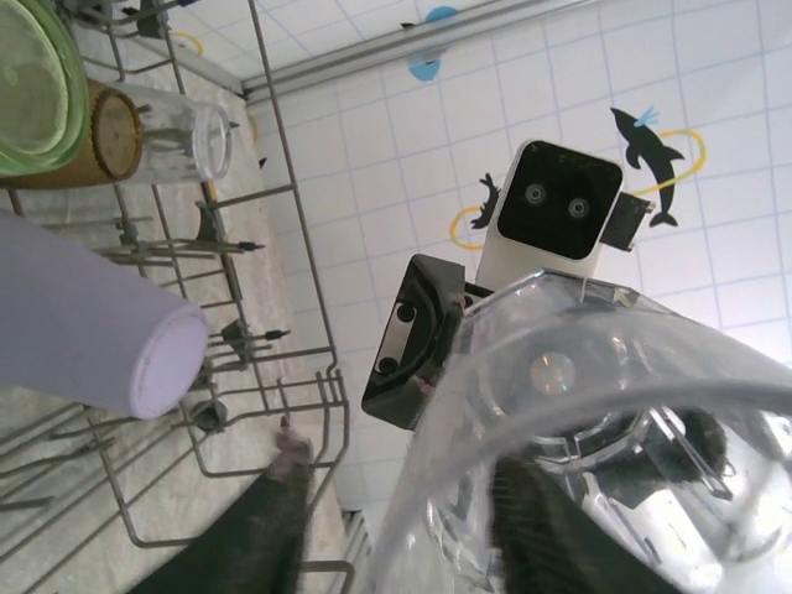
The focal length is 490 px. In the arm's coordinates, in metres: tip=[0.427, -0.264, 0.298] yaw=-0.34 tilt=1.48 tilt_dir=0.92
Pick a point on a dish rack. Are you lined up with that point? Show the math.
Dish rack: at (238, 349)
Where the gripper would land if lowered straight down: left of the picture
Error right in the picture ≈ 0.208 m
Error up in the picture ≈ 0.237 m
Picture right, in the arm's axes = (cos(yaw), sin(yaw)) = (cos(-0.34), sin(-0.34)) = (0.943, -0.333)
Picture up, in the arm's axes = (-sin(yaw), cos(yaw)) = (0.333, 0.943)
Move = error right × picture right + error up × picture up = 0.208 × (0.943, -0.333) + 0.237 × (0.333, 0.943) = (0.275, 0.154) m
Target = tip + move = (0.427, -0.264) + (0.275, 0.154) = (0.702, -0.110) m
Length of the move = √(0.275² + 0.154²) = 0.315 m
Lined up (within 0.02 m)? 0.315 ≥ 0.02, so no
